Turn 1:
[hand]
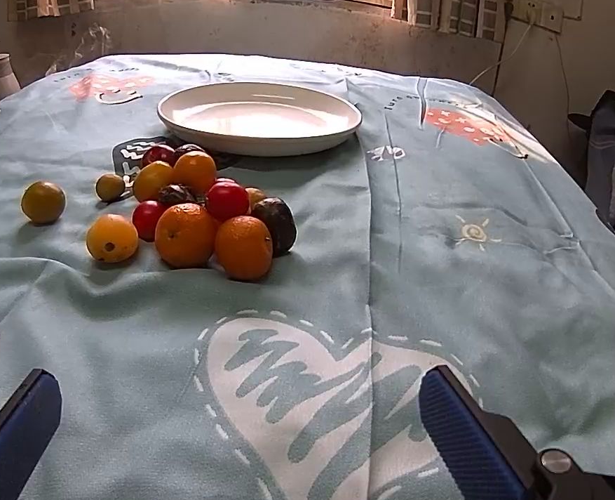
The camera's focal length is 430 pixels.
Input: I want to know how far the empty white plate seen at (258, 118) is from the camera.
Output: 548 millimetres
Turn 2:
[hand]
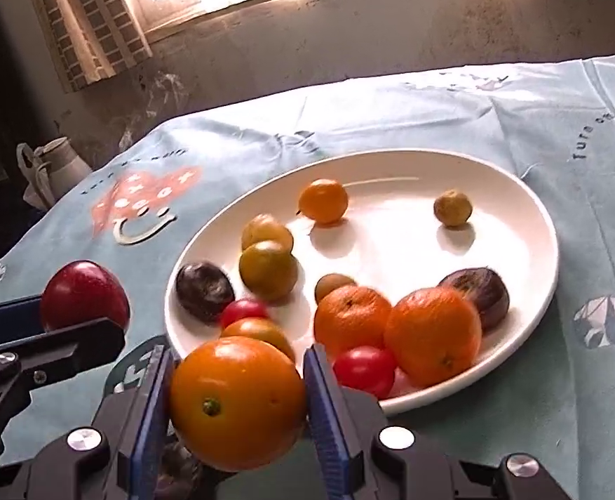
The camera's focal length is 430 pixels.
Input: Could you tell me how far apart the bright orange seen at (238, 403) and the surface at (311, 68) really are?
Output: 1107 millimetres
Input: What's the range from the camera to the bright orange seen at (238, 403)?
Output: 91 millimetres
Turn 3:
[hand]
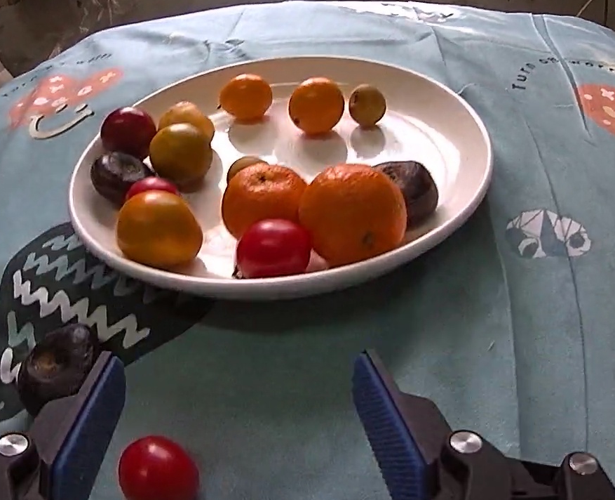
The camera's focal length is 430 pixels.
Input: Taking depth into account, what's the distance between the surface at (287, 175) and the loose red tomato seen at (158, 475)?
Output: 141 millimetres
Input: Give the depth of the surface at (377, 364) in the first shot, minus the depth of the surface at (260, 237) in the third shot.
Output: 59 millimetres
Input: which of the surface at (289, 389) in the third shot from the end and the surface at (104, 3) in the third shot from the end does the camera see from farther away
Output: the surface at (104, 3) in the third shot from the end
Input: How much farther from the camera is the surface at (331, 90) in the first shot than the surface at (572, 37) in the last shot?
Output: 257 millimetres
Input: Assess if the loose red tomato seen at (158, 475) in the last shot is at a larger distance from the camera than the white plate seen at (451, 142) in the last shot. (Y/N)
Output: N
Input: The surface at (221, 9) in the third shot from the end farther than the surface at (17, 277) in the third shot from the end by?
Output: 948 millimetres
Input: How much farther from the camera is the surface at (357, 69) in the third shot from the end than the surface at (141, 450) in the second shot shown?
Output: 780 millimetres
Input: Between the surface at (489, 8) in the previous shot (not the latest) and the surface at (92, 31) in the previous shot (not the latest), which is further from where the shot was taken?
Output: the surface at (92, 31) in the previous shot (not the latest)
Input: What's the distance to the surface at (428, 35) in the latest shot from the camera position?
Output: 372 millimetres
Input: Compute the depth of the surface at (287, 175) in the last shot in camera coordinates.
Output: 202 millimetres
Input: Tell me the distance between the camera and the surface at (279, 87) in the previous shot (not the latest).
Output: 1127 millimetres
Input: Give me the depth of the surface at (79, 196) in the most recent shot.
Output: 221 millimetres
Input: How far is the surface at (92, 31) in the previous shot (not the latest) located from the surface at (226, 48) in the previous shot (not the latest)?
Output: 398 millimetres
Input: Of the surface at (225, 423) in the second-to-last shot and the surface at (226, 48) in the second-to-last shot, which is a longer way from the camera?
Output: the surface at (226, 48) in the second-to-last shot
